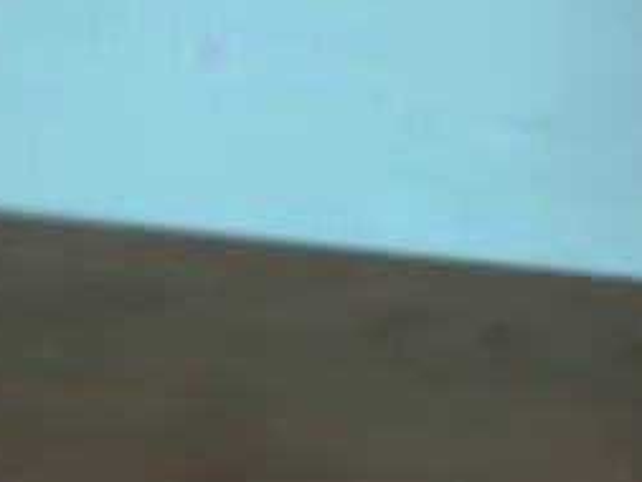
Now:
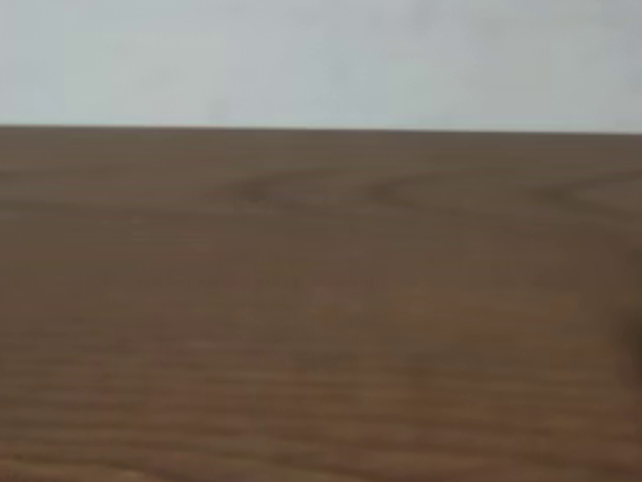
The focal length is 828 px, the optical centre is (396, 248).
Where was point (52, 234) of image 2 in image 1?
[233, 353]
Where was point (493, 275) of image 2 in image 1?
[570, 431]
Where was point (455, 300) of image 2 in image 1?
[536, 454]
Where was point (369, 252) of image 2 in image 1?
[473, 398]
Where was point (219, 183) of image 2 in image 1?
[361, 312]
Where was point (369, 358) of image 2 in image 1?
out of view
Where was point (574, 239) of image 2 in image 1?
out of view
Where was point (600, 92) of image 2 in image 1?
out of view
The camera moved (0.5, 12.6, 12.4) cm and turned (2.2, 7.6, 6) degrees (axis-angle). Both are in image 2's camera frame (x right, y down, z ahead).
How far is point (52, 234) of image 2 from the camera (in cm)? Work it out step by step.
Same point in image 1: (233, 353)
Lens distortion: small
With the camera's turn undone = (233, 353) rotated by (-2.2, -7.6, -6) degrees = (128, 413)
Parallax in y = 413 - 234 = 179 px
Pixels from centre = 413 - 248 = 165 px
Depth = (focal length · move down - pixels from centre · move ahead) / parallax = (828 · 12.6 - 165 · 12.4) / 179 = (10432.8 - 2046) / 179 = 8386.8 / 179 = 46.9 cm
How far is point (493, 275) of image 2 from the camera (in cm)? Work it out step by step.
Same point in image 1: (570, 431)
Lens distortion: small
With the camera's turn undone = (570, 431) rotated by (-2.2, -7.6, -6) degrees = (478, 447)
Parallax in y = 447 - 275 = 172 px
Pixels from centre = 447 - 248 = 199 px
Depth = (focal length · move down - pixels from centre · move ahead) / parallax = (828 · 12.6 - 199 · 12.4) / 172 = (10432.8 - 2467.6) / 172 = 7965.2 / 172 = 46.3 cm
